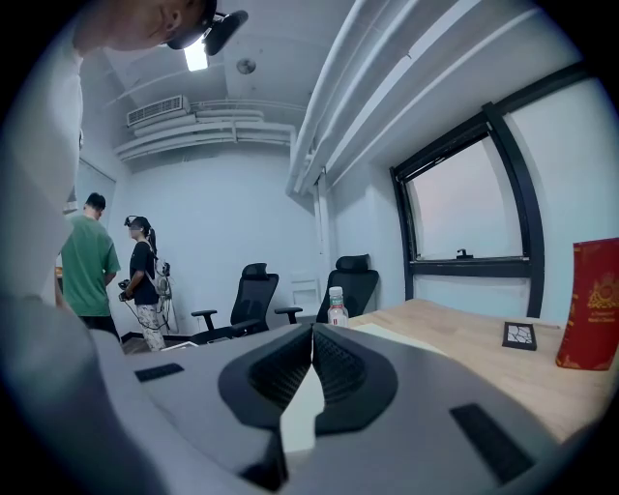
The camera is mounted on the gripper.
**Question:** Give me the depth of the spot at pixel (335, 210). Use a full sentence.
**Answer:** From the lens, the spot at pixel (335, 210) is about 175.9 cm away.

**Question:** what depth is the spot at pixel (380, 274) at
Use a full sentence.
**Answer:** The depth of the spot at pixel (380, 274) is 104.0 cm.

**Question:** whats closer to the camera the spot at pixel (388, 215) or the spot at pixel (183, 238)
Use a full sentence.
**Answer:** When the spot at pixel (388, 215) and the spot at pixel (183, 238) are compared by distance to the camera, the closer is the spot at pixel (388, 215).

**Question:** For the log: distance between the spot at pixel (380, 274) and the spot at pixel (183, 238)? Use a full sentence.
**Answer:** The distance from the spot at pixel (380, 274) to the spot at pixel (183, 238) is 227.7 cm.

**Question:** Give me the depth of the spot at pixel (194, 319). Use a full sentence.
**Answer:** The photo places the spot at pixel (194, 319) at a depth of 150.3 cm.

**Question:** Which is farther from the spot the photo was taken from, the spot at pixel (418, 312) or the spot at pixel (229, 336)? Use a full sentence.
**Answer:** Between the spot at pixel (418, 312) and the spot at pixel (229, 336), the greater distance from the camera belongs to the spot at pixel (229, 336).

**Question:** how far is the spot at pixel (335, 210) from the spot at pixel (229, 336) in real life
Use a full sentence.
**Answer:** From the spot at pixel (229, 336) to the spot at pixel (335, 210) it is 171.6 cm.

